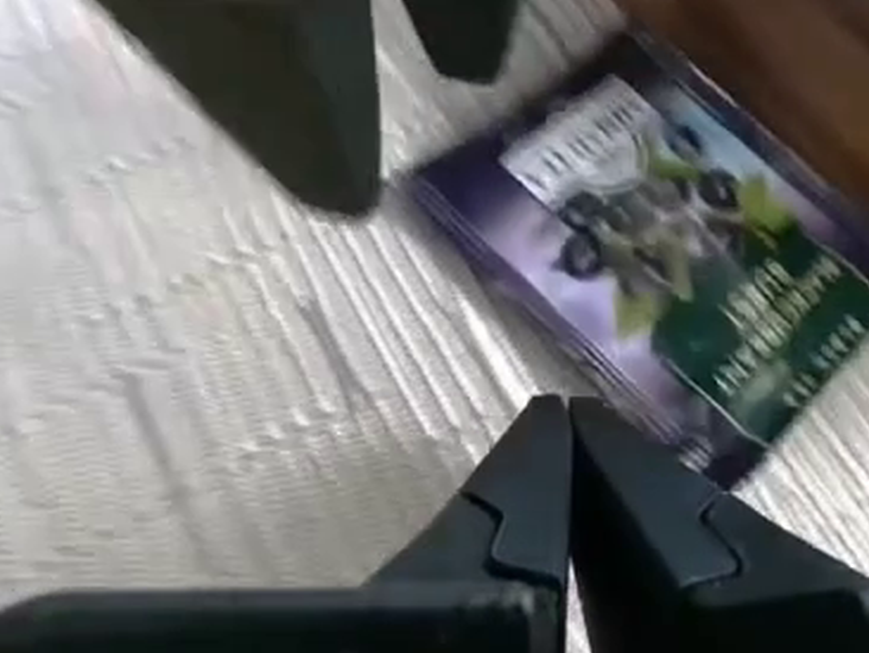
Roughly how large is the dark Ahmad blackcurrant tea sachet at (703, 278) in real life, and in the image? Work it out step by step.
Real span ≈ 7.2 cm
Opposite edges: (515, 117), (824, 381)
Span in the image = √((824 - 515)² + (381 - 117)²) = 406 px
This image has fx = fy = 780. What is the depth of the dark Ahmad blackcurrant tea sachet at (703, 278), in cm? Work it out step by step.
Depth = focal length × real span / span in the image = 780 × 7.2 / 406 = 13.8 cm
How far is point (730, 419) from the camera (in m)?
0.125
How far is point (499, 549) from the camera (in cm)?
6.4
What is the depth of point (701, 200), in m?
0.141
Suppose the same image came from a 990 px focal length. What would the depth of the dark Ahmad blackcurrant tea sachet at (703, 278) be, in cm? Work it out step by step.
Depth = focal length × real span / span in the image = 990 × 7.2 / 406 = 17.6 cm
